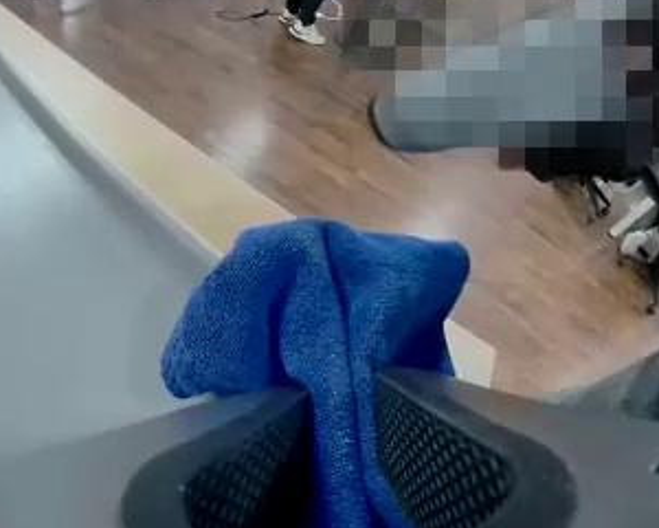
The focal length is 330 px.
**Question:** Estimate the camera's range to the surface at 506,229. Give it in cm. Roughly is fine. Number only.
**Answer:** 167

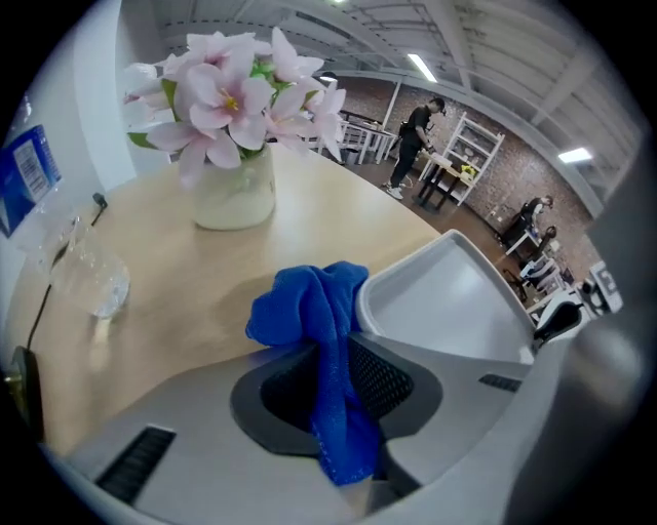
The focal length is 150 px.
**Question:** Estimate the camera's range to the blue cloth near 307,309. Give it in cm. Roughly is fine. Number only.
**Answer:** 10

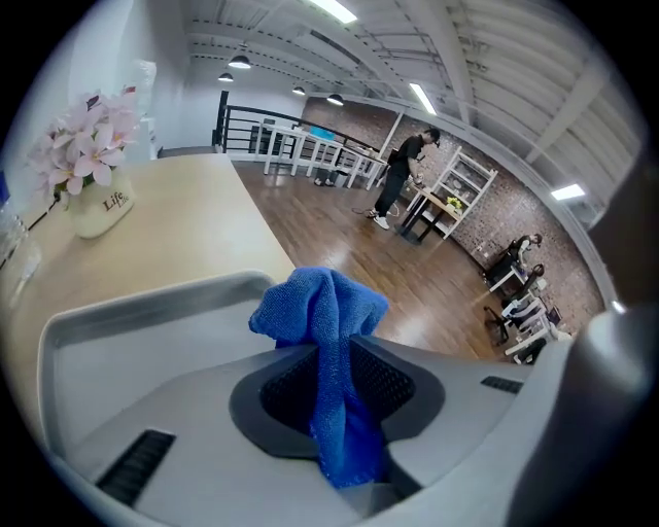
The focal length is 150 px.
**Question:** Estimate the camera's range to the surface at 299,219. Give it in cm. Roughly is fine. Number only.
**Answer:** 168

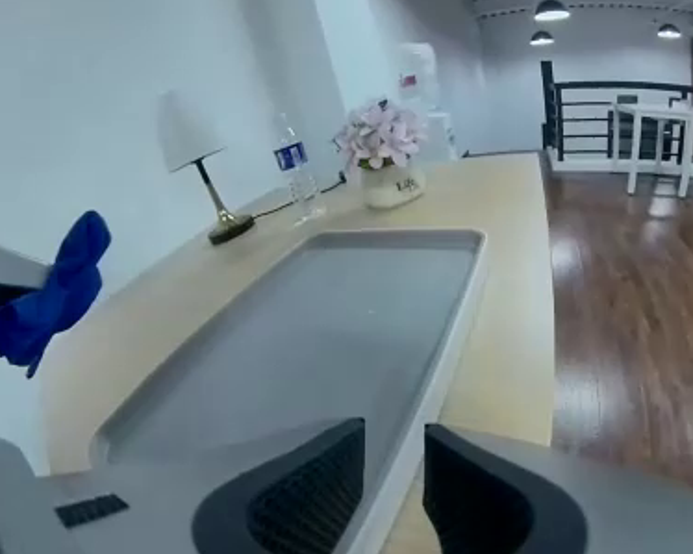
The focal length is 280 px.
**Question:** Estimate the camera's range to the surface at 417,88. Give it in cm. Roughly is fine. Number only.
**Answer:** 152

